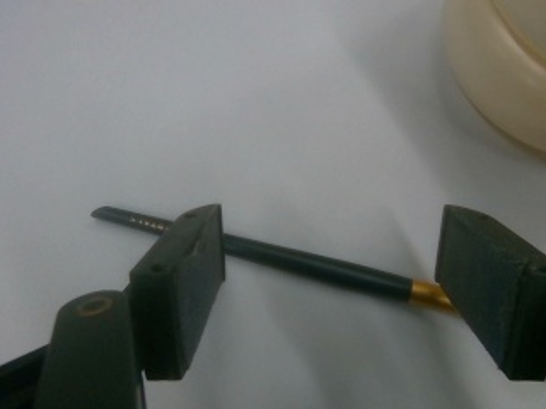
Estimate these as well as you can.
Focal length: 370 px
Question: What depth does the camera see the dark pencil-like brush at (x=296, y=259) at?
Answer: roughly 12.1cm

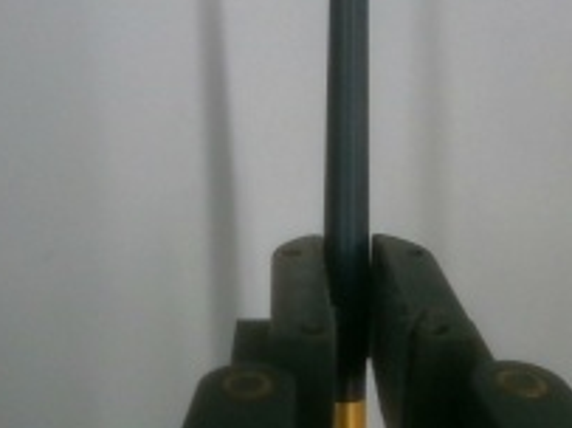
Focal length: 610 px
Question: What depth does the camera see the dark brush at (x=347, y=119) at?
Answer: roughly 9.1cm

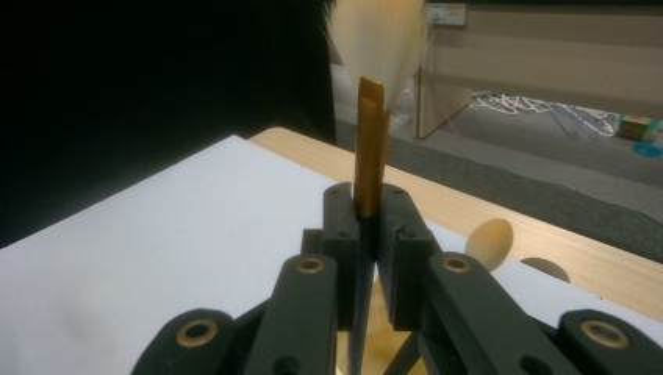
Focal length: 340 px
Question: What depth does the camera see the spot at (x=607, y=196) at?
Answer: roughly 135.2cm

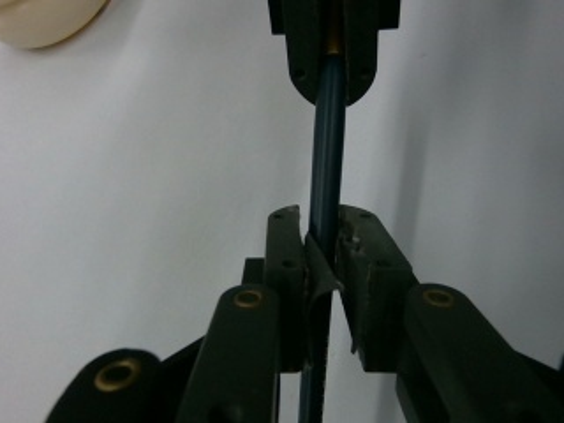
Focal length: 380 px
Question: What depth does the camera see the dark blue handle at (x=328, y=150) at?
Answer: roughly 9.0cm

